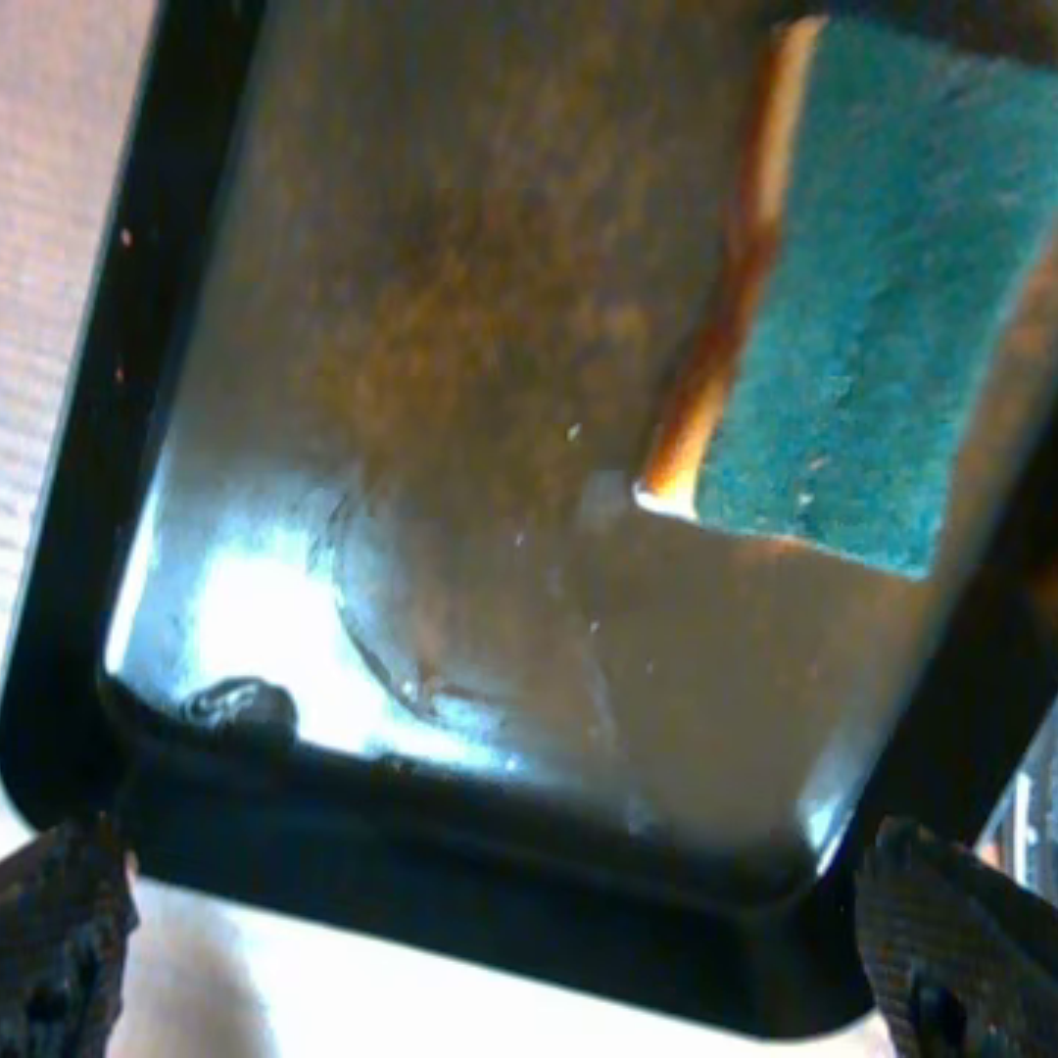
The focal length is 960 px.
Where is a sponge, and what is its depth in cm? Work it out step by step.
Position in the image: (921, 145)
Edge pixels: (728, 254), (998, 336)
Size in pixels = sqrt((998 - 728)^2 + (336 - 254)^2) = 282 px
Actual size: about 5.0 cm
Distance = focal length * actual size / size in pixels = 960 * 5.0 / 282 = 17.0 cm
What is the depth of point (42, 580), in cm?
17.2
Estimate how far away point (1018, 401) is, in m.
0.201
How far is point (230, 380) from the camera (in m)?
0.194
